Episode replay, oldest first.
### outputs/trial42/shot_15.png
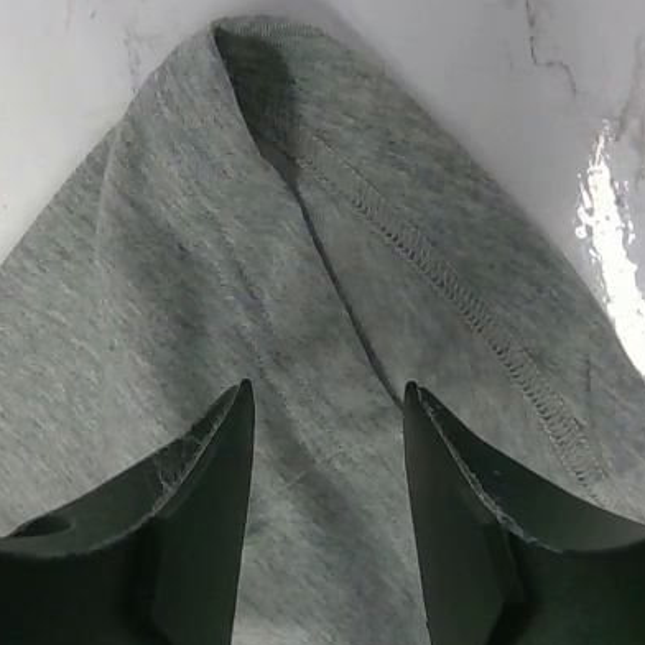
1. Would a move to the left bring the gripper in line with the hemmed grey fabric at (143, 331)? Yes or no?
yes
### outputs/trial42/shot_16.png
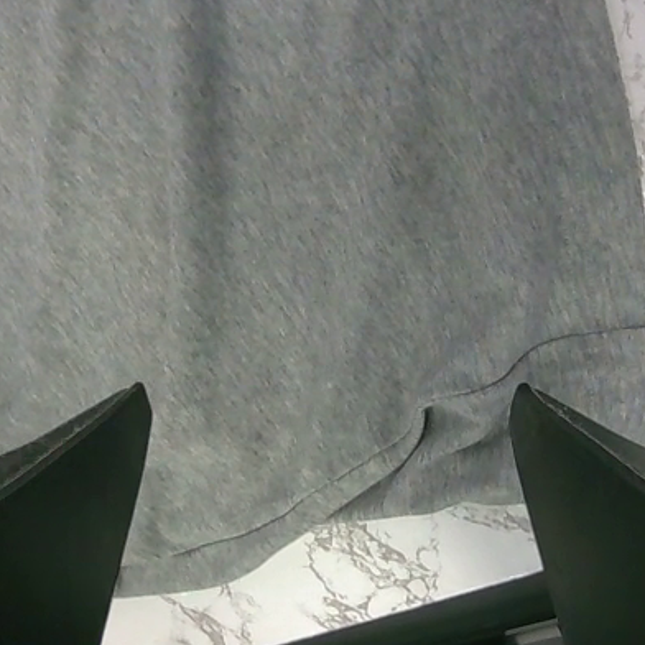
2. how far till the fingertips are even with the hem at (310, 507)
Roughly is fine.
about 4cm
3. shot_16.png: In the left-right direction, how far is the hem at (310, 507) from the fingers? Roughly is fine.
1cm left
